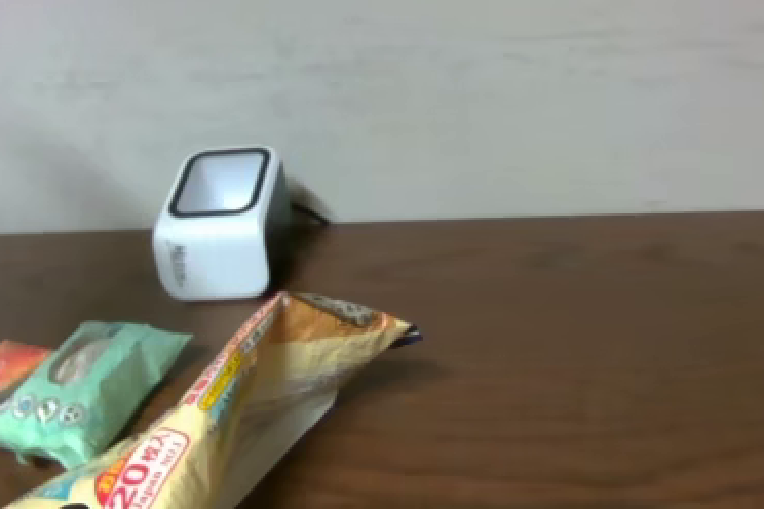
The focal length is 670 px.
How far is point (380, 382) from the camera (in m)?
0.411
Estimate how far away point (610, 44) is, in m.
0.531
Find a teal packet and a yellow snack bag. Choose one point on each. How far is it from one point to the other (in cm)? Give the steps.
Teal packet: pixel (60, 419), depth ≈ 35.6 cm
Yellow snack bag: pixel (171, 481), depth ≈ 24.8 cm
Offset in the image plane ≈ 10.2 cm
Depth offset = 35.6 − 24.8 = 10.8 cm
Distance = √(offset in the image plane² + depth offset²) = √(10.2² + 10.8²) = 14.9 cm
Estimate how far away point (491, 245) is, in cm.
56.6
